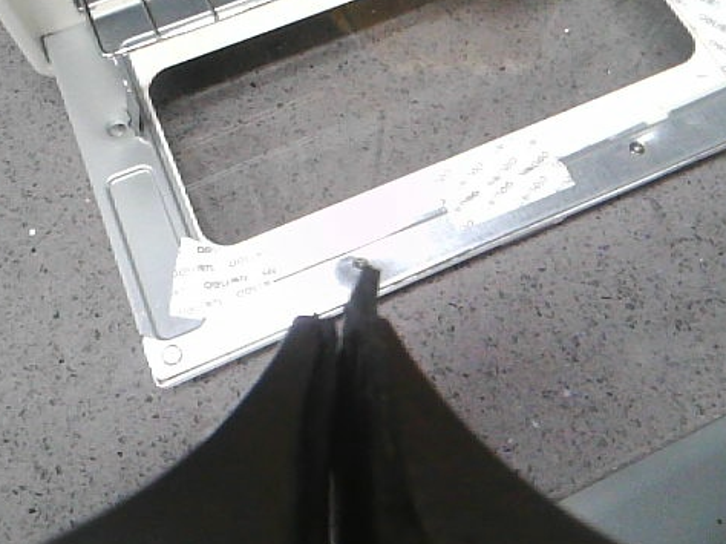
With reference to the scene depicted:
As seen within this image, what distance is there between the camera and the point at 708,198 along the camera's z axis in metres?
0.32

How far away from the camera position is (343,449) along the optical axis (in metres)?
0.11

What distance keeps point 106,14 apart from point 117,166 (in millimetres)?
74

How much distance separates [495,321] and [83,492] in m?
0.17

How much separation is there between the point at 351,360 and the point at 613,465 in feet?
0.67

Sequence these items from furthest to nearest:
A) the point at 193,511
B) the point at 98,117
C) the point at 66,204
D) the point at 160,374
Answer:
the point at 66,204 → the point at 98,117 → the point at 160,374 → the point at 193,511

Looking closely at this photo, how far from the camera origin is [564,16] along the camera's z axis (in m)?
0.36

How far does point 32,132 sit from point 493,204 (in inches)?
8.46

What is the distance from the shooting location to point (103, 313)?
1.024 feet

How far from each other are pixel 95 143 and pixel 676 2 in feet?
0.82

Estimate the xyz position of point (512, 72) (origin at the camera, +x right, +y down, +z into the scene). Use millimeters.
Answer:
(70, -94, 349)

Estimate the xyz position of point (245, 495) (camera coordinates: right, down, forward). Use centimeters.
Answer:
(-1.1, 2.0, 7.0)

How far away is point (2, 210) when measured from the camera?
12.99 inches

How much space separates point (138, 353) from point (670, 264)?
219mm

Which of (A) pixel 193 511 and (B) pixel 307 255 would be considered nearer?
(A) pixel 193 511

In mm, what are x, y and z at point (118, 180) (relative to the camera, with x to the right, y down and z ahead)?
(-95, -36, 290)

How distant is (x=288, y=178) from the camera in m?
0.33

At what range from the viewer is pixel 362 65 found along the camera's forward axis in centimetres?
35.2

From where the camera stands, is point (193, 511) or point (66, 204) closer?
point (193, 511)

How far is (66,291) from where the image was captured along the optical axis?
0.32 metres

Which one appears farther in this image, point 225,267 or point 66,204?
point 66,204

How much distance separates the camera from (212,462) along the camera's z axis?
7.8cm

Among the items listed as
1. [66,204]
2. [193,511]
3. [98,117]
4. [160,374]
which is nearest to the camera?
[193,511]
